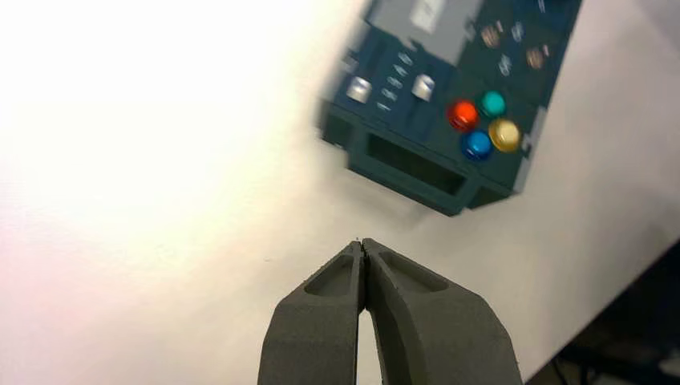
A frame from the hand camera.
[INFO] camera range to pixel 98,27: 40.9 cm.
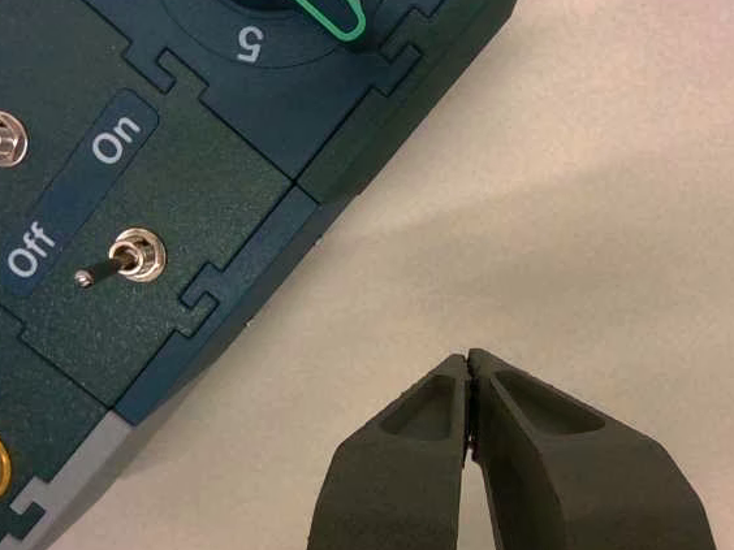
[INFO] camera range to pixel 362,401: 27.7 cm.
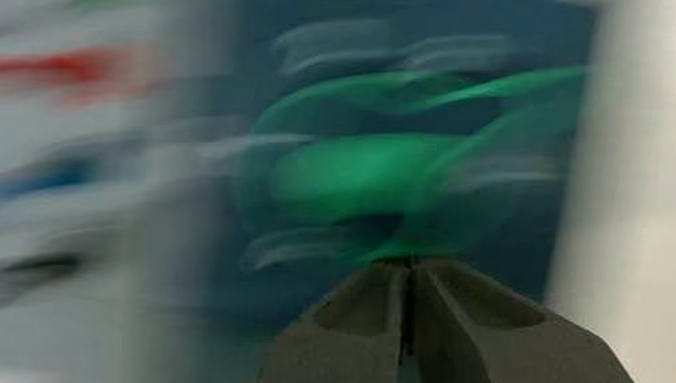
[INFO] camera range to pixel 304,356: 8.0 cm.
